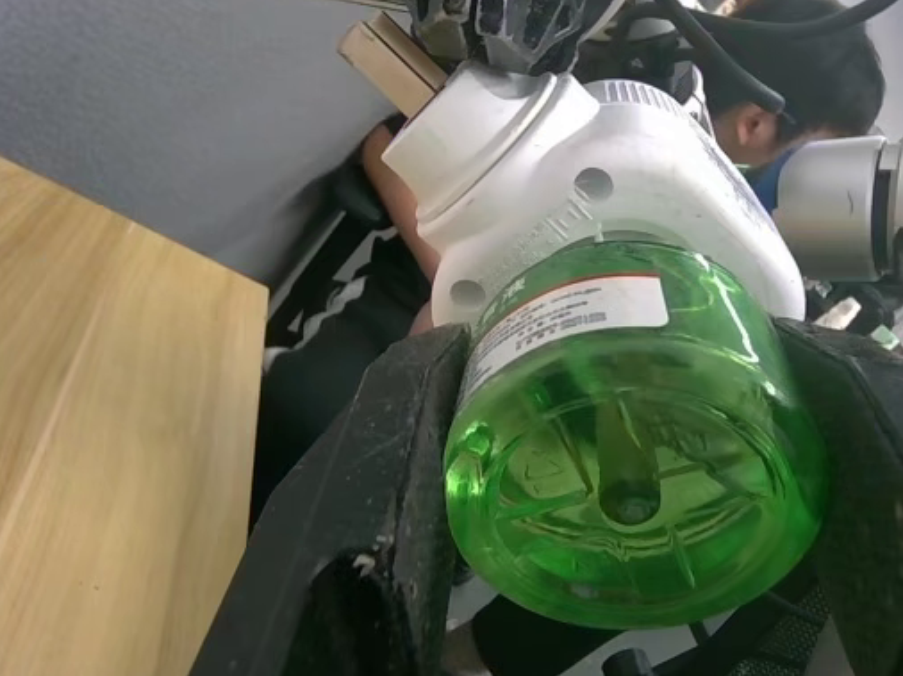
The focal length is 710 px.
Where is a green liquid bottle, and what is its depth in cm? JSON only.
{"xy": [637, 459], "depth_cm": 7.7}
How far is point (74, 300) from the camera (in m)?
0.410
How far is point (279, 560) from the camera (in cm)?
5.9
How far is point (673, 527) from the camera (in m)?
0.082
